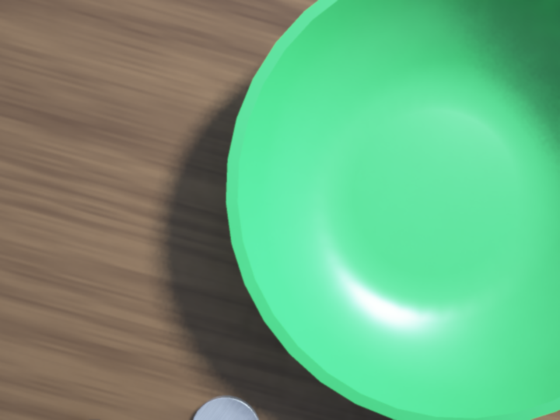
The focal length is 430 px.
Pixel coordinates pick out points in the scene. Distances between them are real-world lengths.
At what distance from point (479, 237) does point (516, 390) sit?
0.045 metres

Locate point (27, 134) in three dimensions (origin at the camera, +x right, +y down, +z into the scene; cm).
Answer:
(-8.1, -2.4, 13.9)

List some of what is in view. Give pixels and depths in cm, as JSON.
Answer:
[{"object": "bowl", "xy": [409, 203], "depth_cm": 13.6}]

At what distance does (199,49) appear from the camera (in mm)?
139

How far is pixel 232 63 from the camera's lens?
0.456 ft

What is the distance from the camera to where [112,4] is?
5.44 inches

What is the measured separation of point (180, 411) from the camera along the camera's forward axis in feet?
0.464

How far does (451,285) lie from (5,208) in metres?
0.144

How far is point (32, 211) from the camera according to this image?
0.458ft

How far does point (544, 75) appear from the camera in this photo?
12.9cm

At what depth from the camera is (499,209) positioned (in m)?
0.137

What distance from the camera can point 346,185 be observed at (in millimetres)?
136

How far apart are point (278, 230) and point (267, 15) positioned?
6.9cm

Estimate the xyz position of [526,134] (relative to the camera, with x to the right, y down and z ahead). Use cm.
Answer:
(7.7, -2.4, 13.6)

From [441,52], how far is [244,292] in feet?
0.315
